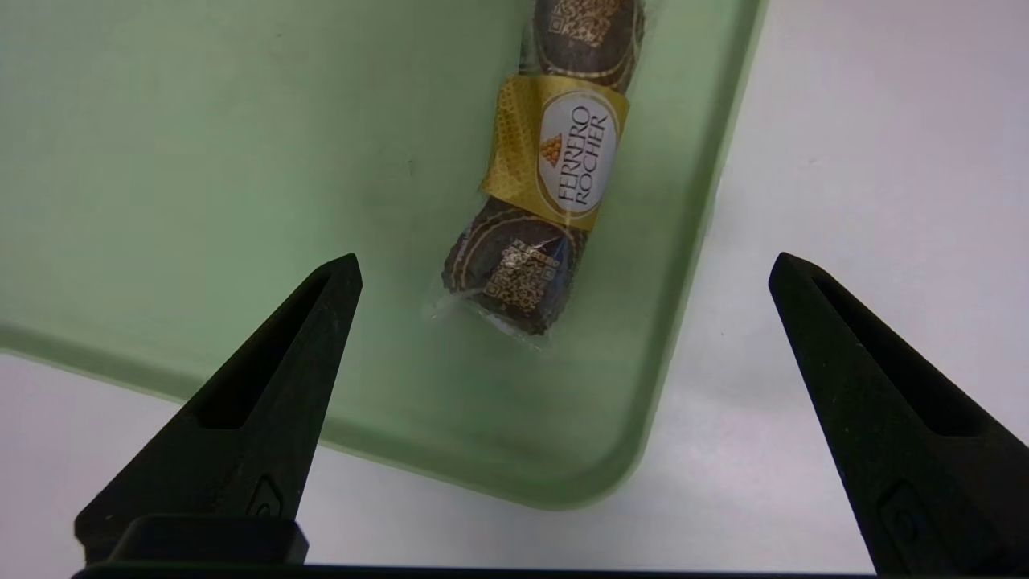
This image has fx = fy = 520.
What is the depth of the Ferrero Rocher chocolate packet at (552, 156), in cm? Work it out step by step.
Real span ≈ 3.8 cm
Endpoints: (495, 138), (608, 174)
Span in the image = √((608 - 495)² + (174 - 138)²) = 119 px
Depth = focal length · real span / span in the image = 520 · 3.8 / 119 = 16.6 cm
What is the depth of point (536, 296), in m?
0.167
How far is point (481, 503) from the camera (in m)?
0.213
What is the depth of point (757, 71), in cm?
18.2
